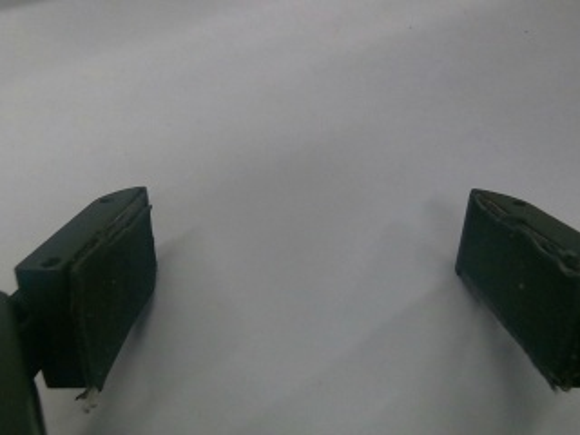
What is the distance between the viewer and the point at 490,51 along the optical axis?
0.538 feet

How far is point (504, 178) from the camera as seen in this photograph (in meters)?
0.125

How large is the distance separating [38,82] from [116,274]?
112 mm

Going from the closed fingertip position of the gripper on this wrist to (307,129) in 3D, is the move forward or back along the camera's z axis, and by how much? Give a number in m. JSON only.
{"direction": "forward", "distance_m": 0.027}

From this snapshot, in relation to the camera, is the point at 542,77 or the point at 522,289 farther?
the point at 542,77

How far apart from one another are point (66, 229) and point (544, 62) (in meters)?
0.182

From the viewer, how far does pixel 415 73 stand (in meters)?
0.154

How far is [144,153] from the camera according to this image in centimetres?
12.6

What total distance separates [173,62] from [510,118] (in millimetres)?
128

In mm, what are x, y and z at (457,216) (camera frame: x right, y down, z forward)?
(49, 0, 116)

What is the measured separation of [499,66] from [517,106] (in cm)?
2.4

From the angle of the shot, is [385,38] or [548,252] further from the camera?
[385,38]

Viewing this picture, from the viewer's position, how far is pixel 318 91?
5.74 inches

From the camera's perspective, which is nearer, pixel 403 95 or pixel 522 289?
pixel 522 289

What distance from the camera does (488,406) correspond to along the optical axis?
0.286ft

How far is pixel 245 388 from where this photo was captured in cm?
8.8

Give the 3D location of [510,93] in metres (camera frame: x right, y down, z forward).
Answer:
(0.083, -0.047, 0.149)

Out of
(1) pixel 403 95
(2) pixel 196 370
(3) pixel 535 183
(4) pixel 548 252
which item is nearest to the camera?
(4) pixel 548 252

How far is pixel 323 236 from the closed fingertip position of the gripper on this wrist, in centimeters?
1.2

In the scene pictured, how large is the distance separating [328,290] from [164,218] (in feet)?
0.167

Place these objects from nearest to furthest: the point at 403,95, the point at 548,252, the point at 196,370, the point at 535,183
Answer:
the point at 548,252
the point at 196,370
the point at 535,183
the point at 403,95

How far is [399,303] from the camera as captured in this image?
3.94 inches

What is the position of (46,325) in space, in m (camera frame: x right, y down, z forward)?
(-0.038, 0.017, 0.060)

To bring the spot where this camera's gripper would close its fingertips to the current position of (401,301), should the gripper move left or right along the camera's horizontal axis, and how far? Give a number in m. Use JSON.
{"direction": "right", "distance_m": 0.026}

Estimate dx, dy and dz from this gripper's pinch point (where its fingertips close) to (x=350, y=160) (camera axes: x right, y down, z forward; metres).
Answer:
(0.017, -0.014, 0.019)

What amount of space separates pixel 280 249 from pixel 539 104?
0.374ft

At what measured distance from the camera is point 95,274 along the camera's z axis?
66 millimetres
